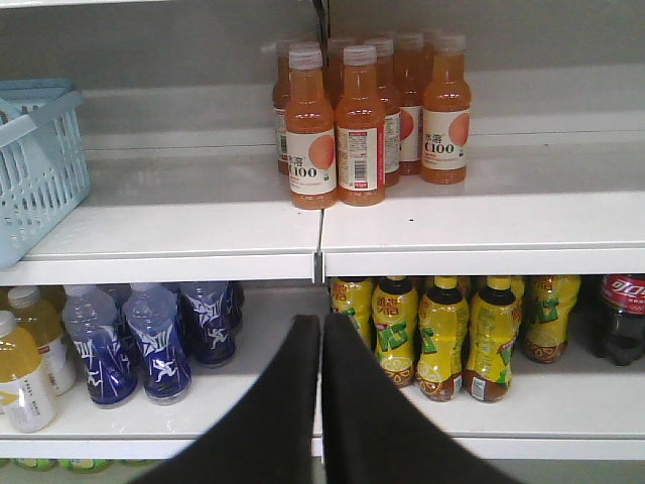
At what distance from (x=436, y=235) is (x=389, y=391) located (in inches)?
20.32

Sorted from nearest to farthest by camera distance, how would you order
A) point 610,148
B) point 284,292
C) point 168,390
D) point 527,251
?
1. point 527,251
2. point 168,390
3. point 610,148
4. point 284,292

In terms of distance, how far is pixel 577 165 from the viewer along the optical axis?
75.2cm

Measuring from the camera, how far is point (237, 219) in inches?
25.62

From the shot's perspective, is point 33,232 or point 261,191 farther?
point 261,191

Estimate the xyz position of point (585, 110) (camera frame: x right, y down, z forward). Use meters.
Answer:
(0.432, -0.189, 0.821)

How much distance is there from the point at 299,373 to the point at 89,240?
600mm

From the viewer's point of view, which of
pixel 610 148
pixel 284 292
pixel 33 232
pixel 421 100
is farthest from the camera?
pixel 284 292

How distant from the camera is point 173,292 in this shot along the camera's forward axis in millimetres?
756

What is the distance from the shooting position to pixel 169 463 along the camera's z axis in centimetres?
6.1

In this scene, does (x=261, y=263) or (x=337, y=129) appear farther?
(x=337, y=129)

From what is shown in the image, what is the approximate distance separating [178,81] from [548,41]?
0.596 meters

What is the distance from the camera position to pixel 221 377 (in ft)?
2.676

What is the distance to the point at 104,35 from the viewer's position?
31.88 inches

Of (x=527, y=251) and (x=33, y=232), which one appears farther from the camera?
(x=33, y=232)

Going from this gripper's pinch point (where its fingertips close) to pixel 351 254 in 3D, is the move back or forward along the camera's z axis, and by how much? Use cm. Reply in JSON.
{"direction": "forward", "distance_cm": 44.5}

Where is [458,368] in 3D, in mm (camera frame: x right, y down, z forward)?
(198, 207, 723)

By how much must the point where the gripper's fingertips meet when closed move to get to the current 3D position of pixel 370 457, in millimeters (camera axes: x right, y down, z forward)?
(6, -1, -57)

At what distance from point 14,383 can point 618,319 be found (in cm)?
87.4

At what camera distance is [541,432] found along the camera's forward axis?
0.687 meters

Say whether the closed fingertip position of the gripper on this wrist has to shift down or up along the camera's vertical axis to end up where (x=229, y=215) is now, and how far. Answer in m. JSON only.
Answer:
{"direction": "up", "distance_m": 0.044}

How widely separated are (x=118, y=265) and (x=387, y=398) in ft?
1.825

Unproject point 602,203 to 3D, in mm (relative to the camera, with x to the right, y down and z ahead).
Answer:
(356, -29, 636)

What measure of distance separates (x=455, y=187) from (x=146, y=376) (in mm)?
536

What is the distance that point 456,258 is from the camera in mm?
557

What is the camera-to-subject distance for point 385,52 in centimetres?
63.8

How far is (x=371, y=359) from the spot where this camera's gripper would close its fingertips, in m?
0.030
